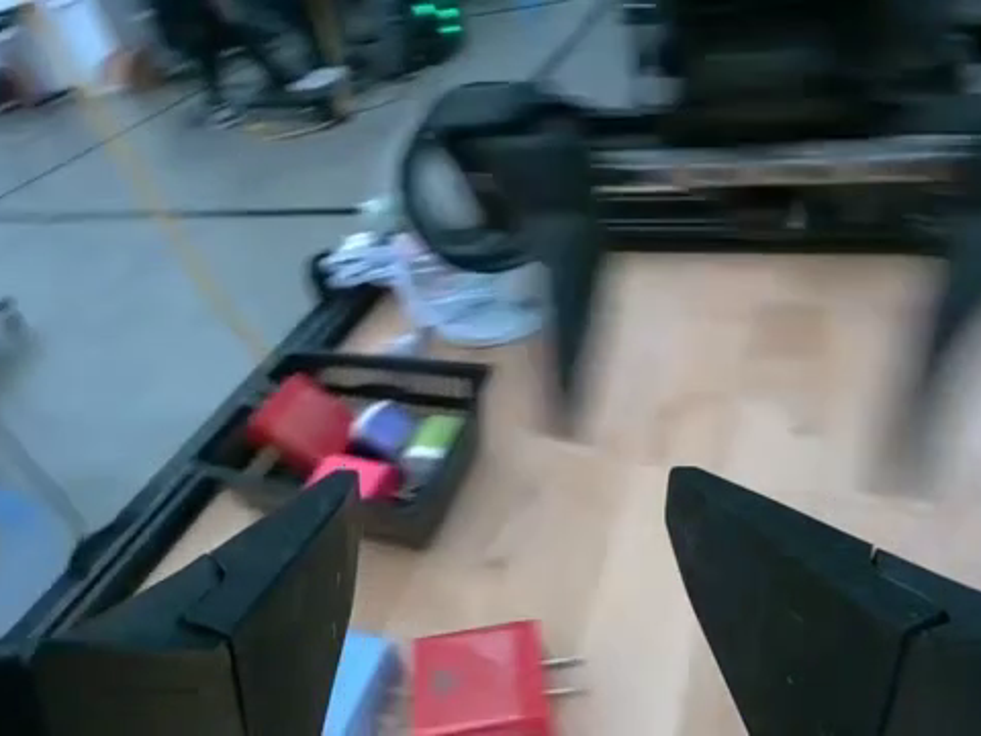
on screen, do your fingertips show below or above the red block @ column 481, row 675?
Above.

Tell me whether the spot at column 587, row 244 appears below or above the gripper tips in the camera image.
Above.

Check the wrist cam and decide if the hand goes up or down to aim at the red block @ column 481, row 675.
Down.

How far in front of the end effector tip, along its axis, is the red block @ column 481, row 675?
4.6 inches.

